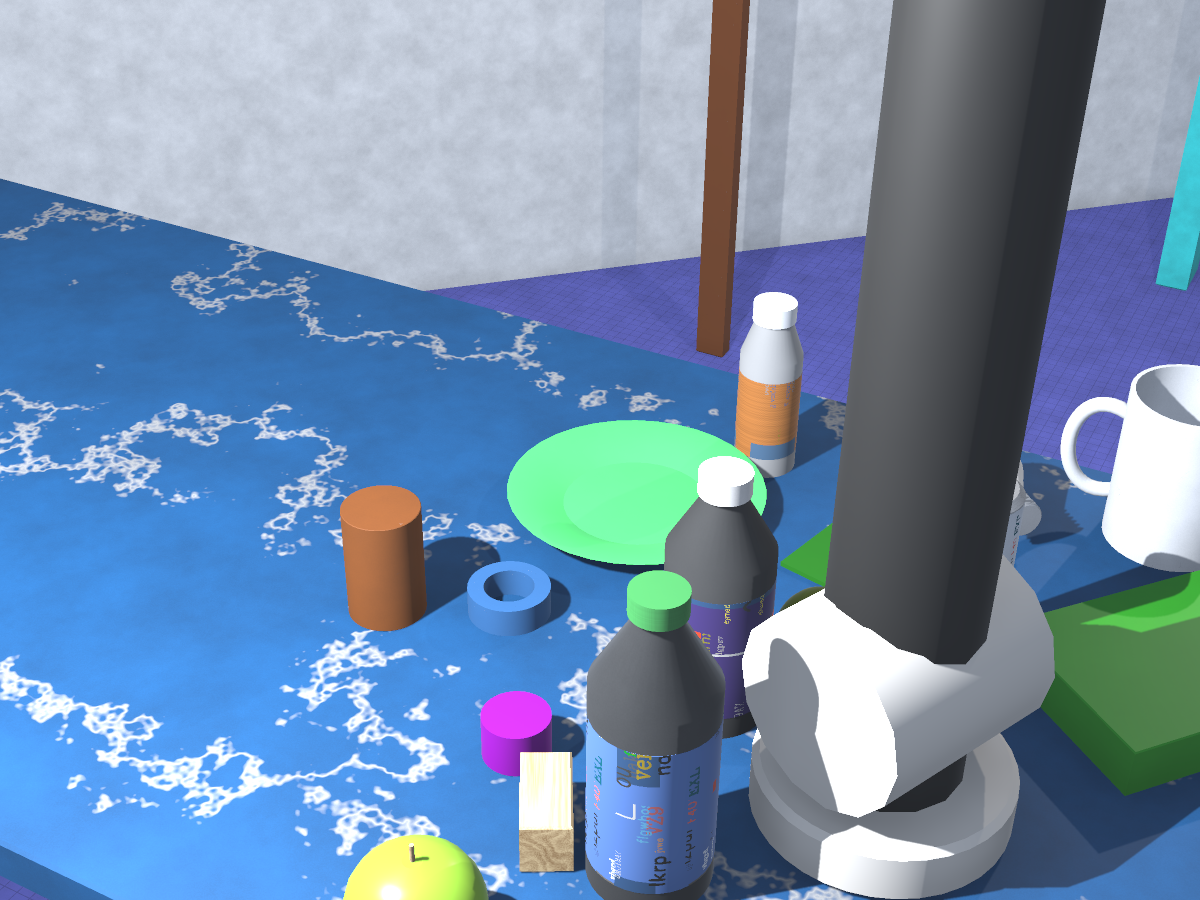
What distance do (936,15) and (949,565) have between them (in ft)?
0.844

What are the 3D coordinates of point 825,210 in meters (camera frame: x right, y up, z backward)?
(0.482, 0.512, -3.555)

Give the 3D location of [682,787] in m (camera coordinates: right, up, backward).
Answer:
(0.040, -0.162, -0.796)

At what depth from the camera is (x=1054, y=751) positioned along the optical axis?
94.5 cm

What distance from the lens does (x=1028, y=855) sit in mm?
877

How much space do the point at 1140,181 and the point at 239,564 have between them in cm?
312.2

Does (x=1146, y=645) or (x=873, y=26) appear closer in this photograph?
(x=1146, y=645)

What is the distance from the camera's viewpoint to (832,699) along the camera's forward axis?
0.810 metres

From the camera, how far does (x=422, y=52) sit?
10.215 feet

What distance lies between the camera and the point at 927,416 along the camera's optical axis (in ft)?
2.383

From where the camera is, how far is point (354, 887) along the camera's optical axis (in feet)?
2.570

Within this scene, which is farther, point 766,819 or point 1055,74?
point 766,819

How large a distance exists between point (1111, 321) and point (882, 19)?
0.761m

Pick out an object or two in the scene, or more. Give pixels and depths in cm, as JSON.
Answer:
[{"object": "block", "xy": [546, 812], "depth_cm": 85.5}, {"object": "cylinder", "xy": [384, 557], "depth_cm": 99.9}]

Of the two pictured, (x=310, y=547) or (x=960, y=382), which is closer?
(x=960, y=382)

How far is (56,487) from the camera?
1160mm

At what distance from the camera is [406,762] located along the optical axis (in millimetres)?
931

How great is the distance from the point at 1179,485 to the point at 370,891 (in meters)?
0.583
